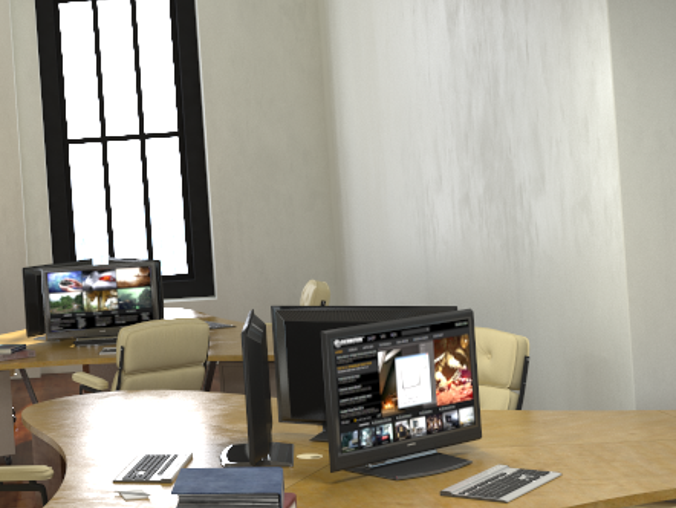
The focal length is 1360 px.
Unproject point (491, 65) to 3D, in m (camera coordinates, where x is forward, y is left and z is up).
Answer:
(8.70, -0.88, 1.14)

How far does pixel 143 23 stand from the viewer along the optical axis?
21217mm

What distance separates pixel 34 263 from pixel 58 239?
0.39 meters

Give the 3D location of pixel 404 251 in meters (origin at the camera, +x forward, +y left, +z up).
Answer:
(11.14, -0.48, 0.02)

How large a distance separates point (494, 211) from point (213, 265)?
17.4ft

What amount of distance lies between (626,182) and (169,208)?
15.0 m

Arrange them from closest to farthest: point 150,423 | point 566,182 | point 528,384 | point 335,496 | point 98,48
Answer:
point 335,496, point 150,423, point 566,182, point 528,384, point 98,48

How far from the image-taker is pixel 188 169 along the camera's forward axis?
13.7 meters

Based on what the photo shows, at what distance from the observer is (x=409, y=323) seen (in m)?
5.38

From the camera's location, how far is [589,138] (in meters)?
7.33

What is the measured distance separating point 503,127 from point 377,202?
134 inches

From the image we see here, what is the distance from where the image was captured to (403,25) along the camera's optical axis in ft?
34.8

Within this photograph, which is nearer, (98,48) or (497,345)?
(497,345)

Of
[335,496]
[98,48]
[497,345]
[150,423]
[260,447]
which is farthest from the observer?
[98,48]

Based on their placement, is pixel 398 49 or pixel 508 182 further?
pixel 398 49

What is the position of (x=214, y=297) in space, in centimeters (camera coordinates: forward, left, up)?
(1377, 119, -44)

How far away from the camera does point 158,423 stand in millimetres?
6400

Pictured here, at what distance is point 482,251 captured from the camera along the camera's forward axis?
9.19 m

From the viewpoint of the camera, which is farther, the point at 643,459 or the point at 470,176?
the point at 470,176

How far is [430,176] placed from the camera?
33.6 ft

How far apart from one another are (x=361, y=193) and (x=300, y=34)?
2.10m

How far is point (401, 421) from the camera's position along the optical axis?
535cm

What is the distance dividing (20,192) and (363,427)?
846cm
